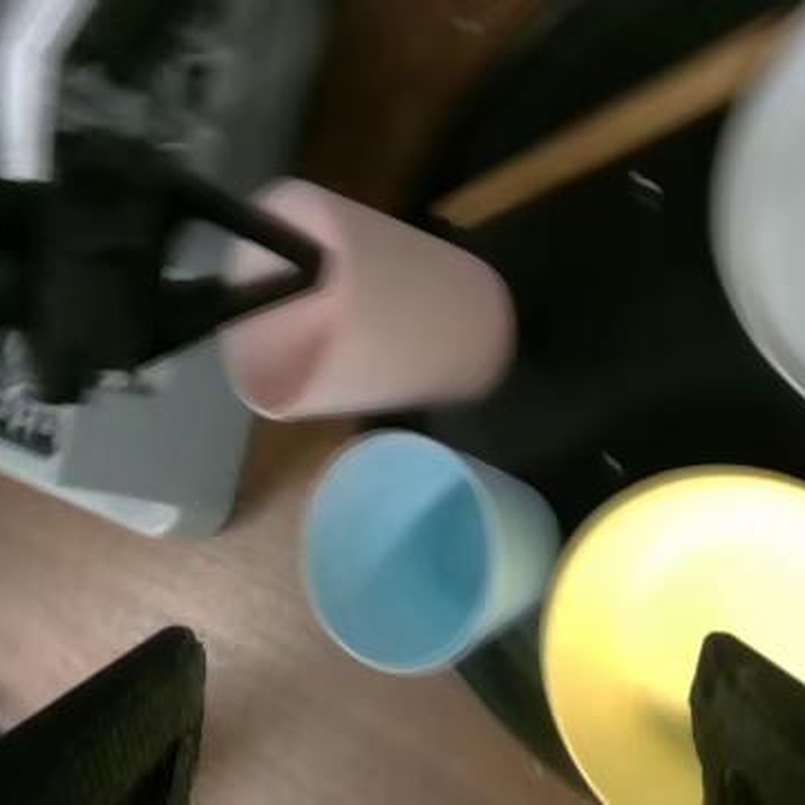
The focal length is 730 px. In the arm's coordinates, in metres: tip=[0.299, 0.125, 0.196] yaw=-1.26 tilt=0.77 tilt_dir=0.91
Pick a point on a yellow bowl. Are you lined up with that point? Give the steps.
Yellow bowl: at (725, 548)
Going straight down, the gripper lands at: (702, 584)
Offset right in the image: about 0.009 m
Offset up in the image: about 0.013 m
Image right, in the arm's axes = (cos(yaw), sin(yaw)) = (cos(-1.26), sin(-1.26)) = (0.306, -0.952)
Image up, in the arm's axes = (-sin(yaw), cos(yaw)) = (0.952, 0.306)
Move = offset right * image right + offset up * image up = 0.009 * (0.306, -0.952) + 0.013 * (0.952, 0.306) = (0.015, -0.005) m
New position = tip + move = (0.299, 0.125) + (0.015, -0.005) = (0.314, 0.120) m
Distance to move = sqrt(0.015^2 + (-0.005)^2) = 0.016 m
Lined up (within 0.02 m)? 0.016 < 0.02, so yes
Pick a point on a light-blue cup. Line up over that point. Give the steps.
Light-blue cup: at (432, 533)
Going straight down, the gripper lands at: (702, 584)
Offset right in the image: about -0.100 m
Offset up in the image: about 0.018 m
Image right, in the arm's axes = (cos(yaw), sin(yaw)) = (cos(-1.26), sin(-1.26)) = (0.306, -0.952)
Image up, in the arm's axes = (-sin(yaw), cos(yaw)) = (0.952, 0.306)
Move = offset right * image right + offset up * image up = -0.100 * (0.306, -0.952) + 0.018 * (0.952, 0.306) = (-0.013, 0.101) m
New position = tip + move = (0.299, 0.125) + (-0.013, 0.101) = (0.286, 0.226) m
Distance to move = sqrt((-0.013)^2 + 0.101^2) = 0.102 m
Already lined up (within 0.02 m)? 0.102 >= 0.02, so no
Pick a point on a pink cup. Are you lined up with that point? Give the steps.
Pink cup: at (392, 338)
Going straight down, the gripper lands at: (702, 584)
Offset right in the image: about -0.085 m
Offset up in the image: about 0.084 m
Image right, in the arm's axes = (cos(yaw), sin(yaw)) = (cos(-1.26), sin(-1.26)) = (0.306, -0.952)
Image up, in the arm's axes = (-sin(yaw), cos(yaw)) = (0.952, 0.306)
Move = offset right * image right + offset up * image up = -0.085 * (0.306, -0.952) + 0.084 * (0.952, 0.306) = (0.054, 0.107) m
New position = tip + move = (0.299, 0.125) + (0.054, 0.107) = (0.353, 0.232) m
Distance to move = sqrt(0.054^2 + 0.107^2) = 0.120 m
Lined up (within 0.02 m)? 0.120 >= 0.02, so no
